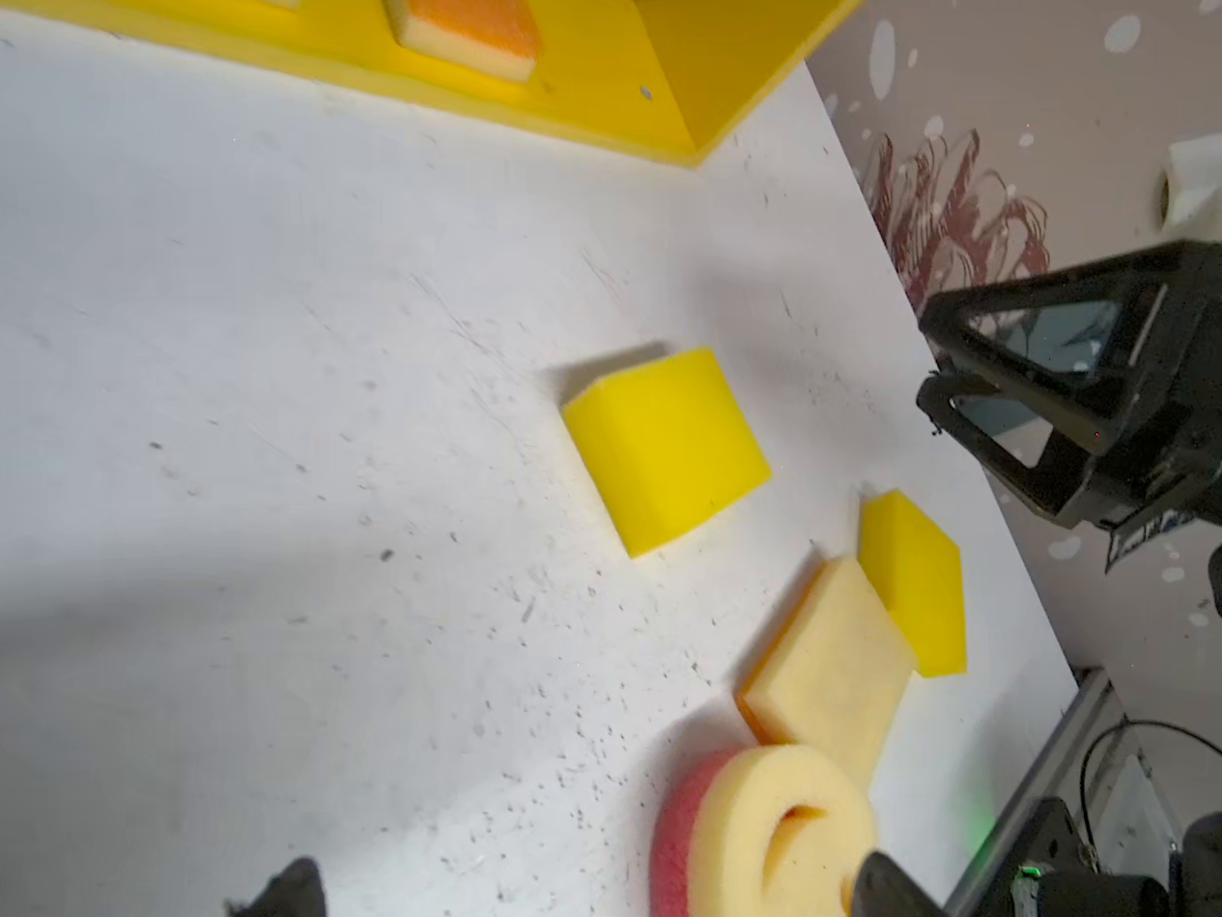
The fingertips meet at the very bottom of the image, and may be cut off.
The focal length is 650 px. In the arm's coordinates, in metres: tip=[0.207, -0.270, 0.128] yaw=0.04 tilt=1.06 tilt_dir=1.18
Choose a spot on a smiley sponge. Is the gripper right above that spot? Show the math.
Smiley sponge: at (766, 870)
Where the gripper would land: (320, 871)
Offset right in the picture ~ 0.144 m
Offset up in the picture ~ -0.003 m
Picture right, in the arm's axes = (cos(yaw), sin(yaw)) = (cos(0.04), sin(0.04)) = (0.999, 0.040)
Picture up, in the arm's axes = (-sin(yaw), cos(yaw)) = (-0.040, 0.999)
Move = offset right * picture right + offset up * picture up = 0.144 * (0.999, 0.040) + (-0.003) * (-0.040, 0.999) = (0.144, 0.003) m
Goal = tip + move = (0.207, -0.270) + (0.144, 0.003) = (0.351, -0.267) m
Length of the move = sqrt(0.144**2 + 0.003**2) = 0.144 m
Lined up (within 0.02 m)? 0.144 >= 0.02, so no
